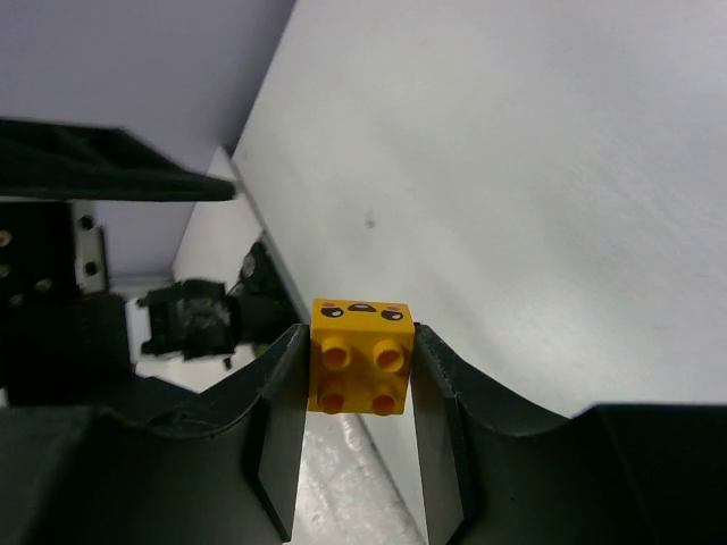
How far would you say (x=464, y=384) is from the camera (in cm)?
9.1

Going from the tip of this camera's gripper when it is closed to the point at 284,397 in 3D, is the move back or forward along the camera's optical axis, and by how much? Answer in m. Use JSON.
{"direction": "back", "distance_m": 0.051}

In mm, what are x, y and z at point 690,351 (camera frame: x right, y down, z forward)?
(180, 44, 241)

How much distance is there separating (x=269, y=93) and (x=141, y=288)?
0.447m

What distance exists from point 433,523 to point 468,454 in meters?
0.044

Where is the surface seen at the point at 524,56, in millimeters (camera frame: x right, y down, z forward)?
(117, -152, 314)

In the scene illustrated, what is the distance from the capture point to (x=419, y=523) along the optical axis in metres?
0.386

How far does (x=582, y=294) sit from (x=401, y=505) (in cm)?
25.2

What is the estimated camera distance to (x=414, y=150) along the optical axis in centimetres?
39.2

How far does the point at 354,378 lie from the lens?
13.2cm

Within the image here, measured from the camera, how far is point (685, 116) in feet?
0.797

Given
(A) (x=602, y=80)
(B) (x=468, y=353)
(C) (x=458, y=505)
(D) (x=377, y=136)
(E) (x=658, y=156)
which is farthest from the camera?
(D) (x=377, y=136)

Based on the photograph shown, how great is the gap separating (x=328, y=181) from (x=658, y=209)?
0.316 m

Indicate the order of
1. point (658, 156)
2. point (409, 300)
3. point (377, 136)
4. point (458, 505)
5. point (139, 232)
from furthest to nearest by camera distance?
point (139, 232), point (377, 136), point (409, 300), point (658, 156), point (458, 505)

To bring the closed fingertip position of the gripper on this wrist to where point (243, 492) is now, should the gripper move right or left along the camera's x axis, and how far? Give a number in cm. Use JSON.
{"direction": "left", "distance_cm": 1.8}

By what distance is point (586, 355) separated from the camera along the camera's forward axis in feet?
0.924

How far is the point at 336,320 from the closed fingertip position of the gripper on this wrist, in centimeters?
2.0

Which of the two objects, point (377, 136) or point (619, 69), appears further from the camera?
point (377, 136)

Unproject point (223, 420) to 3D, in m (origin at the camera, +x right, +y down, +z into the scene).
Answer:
(-0.022, 0.024, 0.072)

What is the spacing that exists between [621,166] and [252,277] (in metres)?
0.437

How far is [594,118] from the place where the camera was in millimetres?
279

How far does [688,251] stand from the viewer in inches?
9.50

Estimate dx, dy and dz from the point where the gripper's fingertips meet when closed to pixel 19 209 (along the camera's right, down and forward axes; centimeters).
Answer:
(-12.6, -4.4, 1.5)

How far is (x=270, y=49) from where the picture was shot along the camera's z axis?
22.81 inches

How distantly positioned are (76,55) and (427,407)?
0.579 meters

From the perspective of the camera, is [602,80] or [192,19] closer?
[602,80]

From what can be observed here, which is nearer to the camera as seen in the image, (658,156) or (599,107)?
(658,156)
